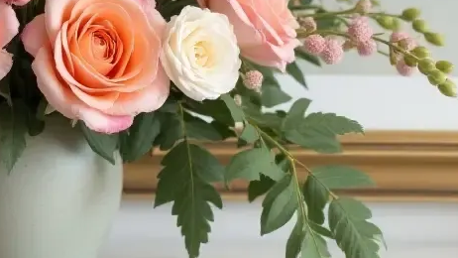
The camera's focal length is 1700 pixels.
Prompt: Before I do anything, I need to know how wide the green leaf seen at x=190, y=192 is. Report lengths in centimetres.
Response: 4.0 centimetres

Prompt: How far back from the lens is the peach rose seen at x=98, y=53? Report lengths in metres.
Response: 1.059 metres

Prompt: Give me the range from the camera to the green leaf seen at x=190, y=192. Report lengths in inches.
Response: 43.6 inches

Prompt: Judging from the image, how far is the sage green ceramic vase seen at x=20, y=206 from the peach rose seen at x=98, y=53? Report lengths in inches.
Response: 5.2 inches

